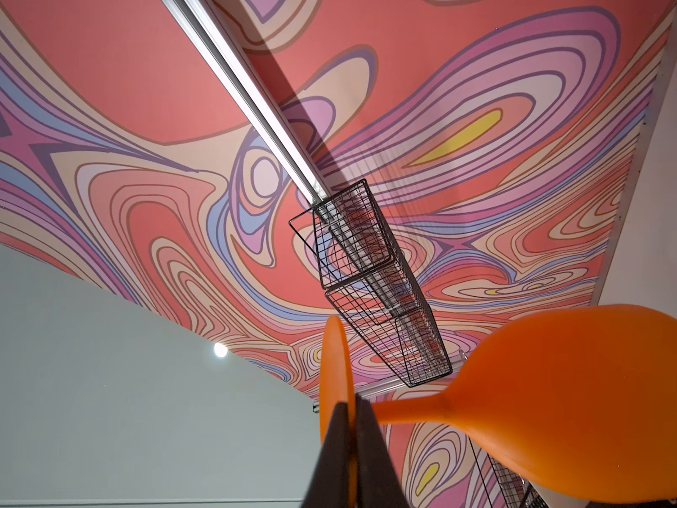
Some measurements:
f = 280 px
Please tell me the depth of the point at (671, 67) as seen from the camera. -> The camera is 33.5 cm from the point at (671, 67).
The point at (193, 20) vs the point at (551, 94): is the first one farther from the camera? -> No
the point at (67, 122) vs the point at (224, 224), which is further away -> Looks like the point at (224, 224).
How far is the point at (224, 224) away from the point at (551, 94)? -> Roughly 52.2 cm.
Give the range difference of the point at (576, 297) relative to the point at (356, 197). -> Looks like 28.5 cm.
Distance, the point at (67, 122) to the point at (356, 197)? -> About 37.9 cm, straight-line.
